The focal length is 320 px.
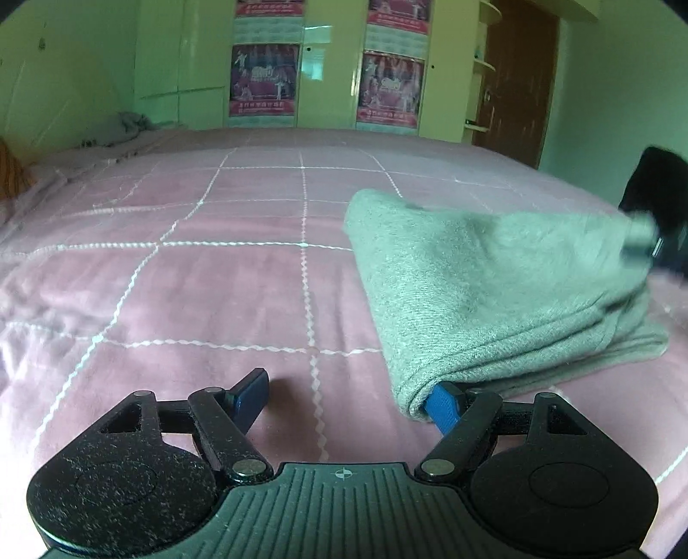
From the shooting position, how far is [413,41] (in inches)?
60.28

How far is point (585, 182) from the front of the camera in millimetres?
2270

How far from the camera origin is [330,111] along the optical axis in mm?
1763

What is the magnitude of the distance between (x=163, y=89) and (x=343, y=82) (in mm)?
1105

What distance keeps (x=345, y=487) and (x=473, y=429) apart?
40mm

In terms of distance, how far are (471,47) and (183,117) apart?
194.9 cm

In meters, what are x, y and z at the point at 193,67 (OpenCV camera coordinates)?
(-0.870, -1.361, 1.382)

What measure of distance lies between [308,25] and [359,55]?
0.37m

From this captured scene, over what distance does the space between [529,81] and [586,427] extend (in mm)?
3421

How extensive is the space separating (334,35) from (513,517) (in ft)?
7.03

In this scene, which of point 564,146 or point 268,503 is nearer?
point 268,503

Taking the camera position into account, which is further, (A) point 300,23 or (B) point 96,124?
(A) point 300,23

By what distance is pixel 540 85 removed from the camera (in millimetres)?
2172

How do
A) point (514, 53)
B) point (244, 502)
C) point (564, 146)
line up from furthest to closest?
point (564, 146), point (514, 53), point (244, 502)

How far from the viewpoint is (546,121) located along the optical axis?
8.035 feet

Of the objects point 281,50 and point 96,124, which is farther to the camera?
point 281,50

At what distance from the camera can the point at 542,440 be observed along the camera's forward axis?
6.4 centimetres

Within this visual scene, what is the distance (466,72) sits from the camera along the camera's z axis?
170.8 cm

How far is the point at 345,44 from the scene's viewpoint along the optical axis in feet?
4.92

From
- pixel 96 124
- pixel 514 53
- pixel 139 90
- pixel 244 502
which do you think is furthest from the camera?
pixel 514 53

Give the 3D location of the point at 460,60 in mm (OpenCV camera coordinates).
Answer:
(812, -1630, 1647)

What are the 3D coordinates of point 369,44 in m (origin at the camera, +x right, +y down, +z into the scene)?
(0.172, -1.566, 1.521)

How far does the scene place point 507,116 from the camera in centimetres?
240.2
